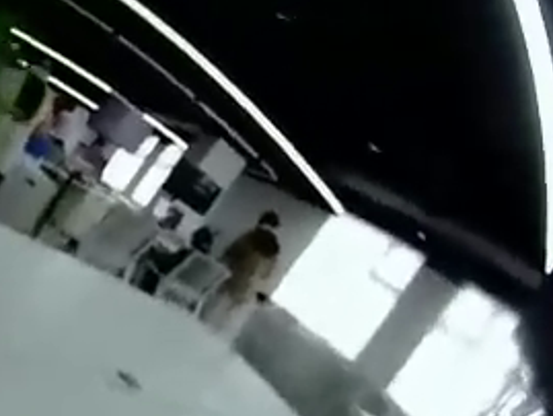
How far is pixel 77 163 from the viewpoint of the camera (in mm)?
3140

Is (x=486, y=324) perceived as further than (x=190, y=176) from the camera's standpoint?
Yes

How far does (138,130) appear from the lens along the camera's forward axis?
3.46 metres

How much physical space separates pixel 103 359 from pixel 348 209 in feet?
18.46

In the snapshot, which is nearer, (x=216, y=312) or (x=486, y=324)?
(x=216, y=312)

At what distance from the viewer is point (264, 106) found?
470.0cm

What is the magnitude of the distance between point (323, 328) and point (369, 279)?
0.85m

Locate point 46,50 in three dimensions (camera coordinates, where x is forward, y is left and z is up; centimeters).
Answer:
(596.8, 328.1, 276.1)

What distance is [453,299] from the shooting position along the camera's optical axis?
15.761 feet

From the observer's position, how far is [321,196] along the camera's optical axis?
6265 millimetres

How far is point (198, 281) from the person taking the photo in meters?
3.32

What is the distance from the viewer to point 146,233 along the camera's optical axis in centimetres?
298.7

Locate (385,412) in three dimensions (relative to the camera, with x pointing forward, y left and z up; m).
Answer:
(4.380, -1.310, -2.118)

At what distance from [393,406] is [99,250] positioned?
352.5 centimetres

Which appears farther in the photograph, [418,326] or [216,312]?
[418,326]

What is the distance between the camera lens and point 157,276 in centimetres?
322.4

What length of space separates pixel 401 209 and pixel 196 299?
2689 millimetres

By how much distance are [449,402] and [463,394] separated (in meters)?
0.19

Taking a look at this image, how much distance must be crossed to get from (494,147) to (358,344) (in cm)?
300.1

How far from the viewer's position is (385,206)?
17.127 ft

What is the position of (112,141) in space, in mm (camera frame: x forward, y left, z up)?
(3267, 1236, 575)

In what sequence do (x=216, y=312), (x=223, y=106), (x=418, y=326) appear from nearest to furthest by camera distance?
(x=216, y=312) < (x=418, y=326) < (x=223, y=106)

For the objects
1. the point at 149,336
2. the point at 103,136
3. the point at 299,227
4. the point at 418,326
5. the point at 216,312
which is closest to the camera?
the point at 149,336
